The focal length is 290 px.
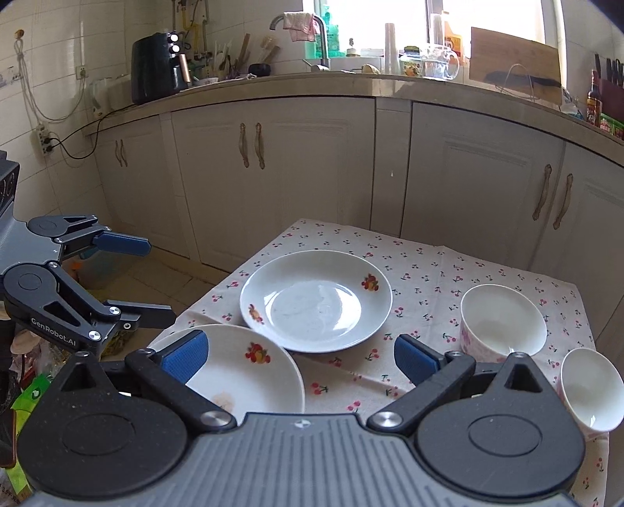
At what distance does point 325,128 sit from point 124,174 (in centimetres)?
112.7

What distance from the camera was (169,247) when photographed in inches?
53.55

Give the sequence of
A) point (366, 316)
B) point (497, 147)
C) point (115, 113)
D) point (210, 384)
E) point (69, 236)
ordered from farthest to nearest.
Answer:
point (115, 113) → point (497, 147) → point (366, 316) → point (210, 384) → point (69, 236)

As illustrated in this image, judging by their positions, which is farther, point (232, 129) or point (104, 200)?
point (104, 200)

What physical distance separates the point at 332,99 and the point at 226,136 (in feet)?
1.256

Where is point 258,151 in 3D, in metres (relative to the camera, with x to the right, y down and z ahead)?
(-0.133, -0.352, 0.823)

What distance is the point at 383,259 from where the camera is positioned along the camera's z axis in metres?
0.448

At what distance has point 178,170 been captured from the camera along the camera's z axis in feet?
3.393

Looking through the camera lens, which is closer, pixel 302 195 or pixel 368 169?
pixel 368 169

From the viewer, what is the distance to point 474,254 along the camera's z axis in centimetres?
67.0

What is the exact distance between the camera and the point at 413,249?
1.527 feet

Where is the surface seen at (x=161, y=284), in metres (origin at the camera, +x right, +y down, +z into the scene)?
(-0.708, 0.082, 1.337)

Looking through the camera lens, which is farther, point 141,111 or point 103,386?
point 141,111

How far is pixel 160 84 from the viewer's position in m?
0.897

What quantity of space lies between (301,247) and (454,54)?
1.921 ft

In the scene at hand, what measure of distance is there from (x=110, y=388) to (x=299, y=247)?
0.436 metres

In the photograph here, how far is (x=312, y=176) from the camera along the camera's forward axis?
789 millimetres

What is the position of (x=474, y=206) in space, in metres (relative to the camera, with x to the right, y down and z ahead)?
(0.419, -0.149, 0.610)

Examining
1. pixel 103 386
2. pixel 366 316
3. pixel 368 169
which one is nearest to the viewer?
pixel 103 386

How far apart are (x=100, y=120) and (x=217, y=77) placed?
0.648 metres

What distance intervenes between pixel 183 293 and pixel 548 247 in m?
1.402

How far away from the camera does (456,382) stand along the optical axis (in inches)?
2.82

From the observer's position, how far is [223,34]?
3.493 feet
